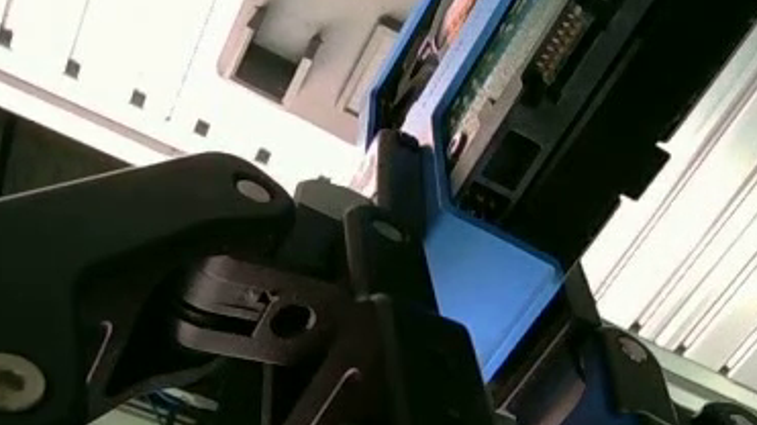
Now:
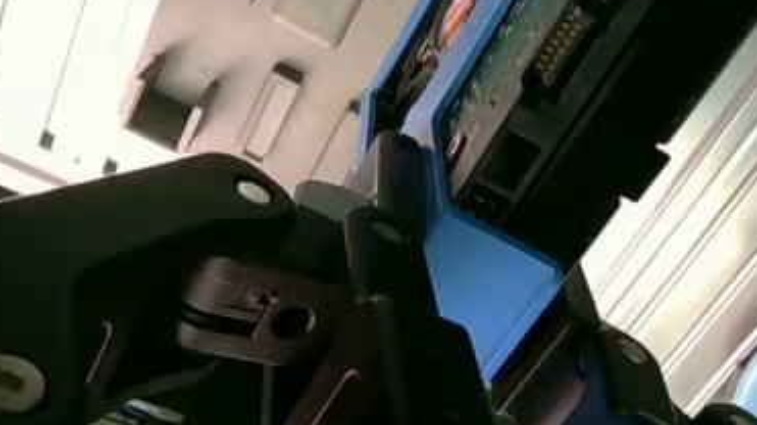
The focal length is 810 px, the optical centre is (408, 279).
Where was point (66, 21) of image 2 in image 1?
out of view
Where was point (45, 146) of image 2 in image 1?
[136, 104]
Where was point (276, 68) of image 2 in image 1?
[382, 21]
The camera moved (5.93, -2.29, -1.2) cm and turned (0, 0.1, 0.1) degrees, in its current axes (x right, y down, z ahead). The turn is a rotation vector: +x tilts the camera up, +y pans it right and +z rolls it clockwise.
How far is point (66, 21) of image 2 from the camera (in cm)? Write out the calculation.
Match in image 1: out of view, so can't triangulate
Depth by eye: about 45.3 cm
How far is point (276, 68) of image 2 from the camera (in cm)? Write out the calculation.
Match in image 1: (382, 21)
Lens distortion: small
With the camera's turn undone = (382, 21) rotated by (0, -0.1, -0.1) degrees = (380, 21)
Disparity in x = 380 - 276 = 104 px
Pixels from centre = 380 - 408 = -28 px
Depth = (focal length * move right - pixels from centre * move ahead) / disparity = (810 * 5.93 - (-28) * (-1.2)) / 104 = (4803.3 - 33.6) / 104 = 4769.7 / 104 = 45.9 cm
